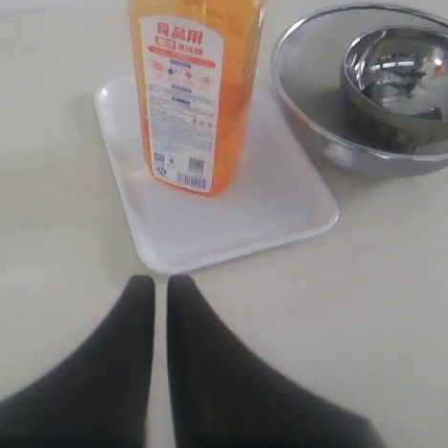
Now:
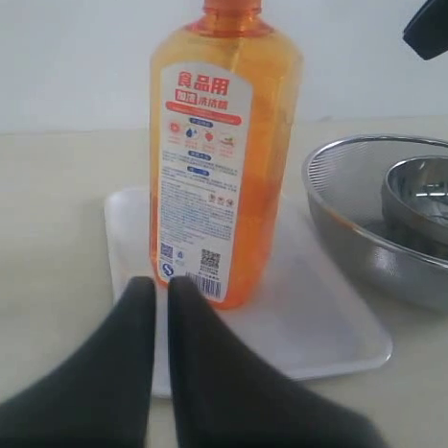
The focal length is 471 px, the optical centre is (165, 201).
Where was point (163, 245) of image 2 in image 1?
[156, 153]
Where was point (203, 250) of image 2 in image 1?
[190, 158]
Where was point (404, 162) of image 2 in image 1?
[363, 36]
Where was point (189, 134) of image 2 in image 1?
[171, 72]
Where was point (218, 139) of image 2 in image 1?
[196, 77]
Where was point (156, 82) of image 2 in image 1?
[136, 29]
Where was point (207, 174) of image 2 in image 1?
[189, 103]
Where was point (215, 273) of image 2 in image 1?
[201, 173]
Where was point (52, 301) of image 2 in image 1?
[70, 205]
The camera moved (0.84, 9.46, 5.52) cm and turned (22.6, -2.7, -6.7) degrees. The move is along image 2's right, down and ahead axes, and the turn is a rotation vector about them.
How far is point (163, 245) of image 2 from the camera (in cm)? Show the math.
In image 1: (156, 153)
Lens distortion: small
With the camera's turn undone = (156, 153) rotated by (-22.6, 2.7, 6.7) degrees = (173, 343)
Disparity in y = 343 - 245 = 98 px
Pixels from centre = 343 - 201 = 142 px
Depth = (focal length × move down - pixels from centre × move ahead) / disparity = (471 × 9.46 - 142 × 5.52) / 98 = (4455.66 - 783.84) / 98 = 3671.82 / 98 = 37.5 cm
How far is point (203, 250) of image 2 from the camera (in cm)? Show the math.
In image 1: (190, 158)
Lens distortion: small
With the camera's turn undone = (190, 158) rotated by (-22.6, 2.7, 6.7) degrees = (208, 353)
Disparity in y = 353 - 250 = 103 px
Pixels from centre = 353 - 201 = 152 px
Depth = (focal length × move down - pixels from centre × move ahead) / disparity = (471 × 9.46 - 152 × 5.52) / 103 = (4455.66 - 839.04) / 103 = 3616.62 / 103 = 35.1 cm
